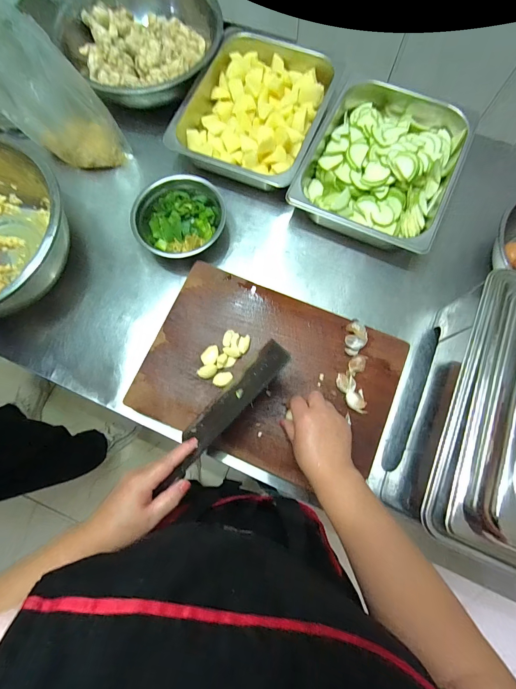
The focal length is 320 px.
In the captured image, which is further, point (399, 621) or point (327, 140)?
point (327, 140)

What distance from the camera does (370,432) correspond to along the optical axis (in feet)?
1.618

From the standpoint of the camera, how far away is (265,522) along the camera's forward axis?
39.8cm

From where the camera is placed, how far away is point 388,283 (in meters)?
0.594

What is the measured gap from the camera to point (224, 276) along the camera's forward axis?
564mm

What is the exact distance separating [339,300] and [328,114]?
0.350 meters

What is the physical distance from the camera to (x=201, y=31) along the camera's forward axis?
69.4cm

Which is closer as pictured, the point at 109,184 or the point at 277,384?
the point at 277,384

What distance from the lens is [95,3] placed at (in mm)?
669

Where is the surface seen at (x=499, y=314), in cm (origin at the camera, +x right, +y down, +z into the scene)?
(31.2, -3.9, 41.4)

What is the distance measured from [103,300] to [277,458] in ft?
1.367

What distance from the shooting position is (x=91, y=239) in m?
0.622

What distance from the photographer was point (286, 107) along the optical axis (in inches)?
25.90

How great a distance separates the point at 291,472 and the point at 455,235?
52.7 cm

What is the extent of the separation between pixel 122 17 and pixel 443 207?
30.83 inches

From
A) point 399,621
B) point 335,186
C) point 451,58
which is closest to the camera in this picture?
point 399,621

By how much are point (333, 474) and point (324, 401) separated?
0.103 metres

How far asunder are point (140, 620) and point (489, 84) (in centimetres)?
169.7

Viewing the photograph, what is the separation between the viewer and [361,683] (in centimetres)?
16.6

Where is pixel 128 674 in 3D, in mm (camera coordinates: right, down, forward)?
(-62, 158, 153)

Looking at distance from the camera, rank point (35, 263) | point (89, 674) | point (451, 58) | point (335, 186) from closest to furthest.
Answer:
point (89, 674)
point (35, 263)
point (335, 186)
point (451, 58)

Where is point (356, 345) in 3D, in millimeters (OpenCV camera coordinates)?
(161, 1, 522)

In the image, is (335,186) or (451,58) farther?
(451,58)
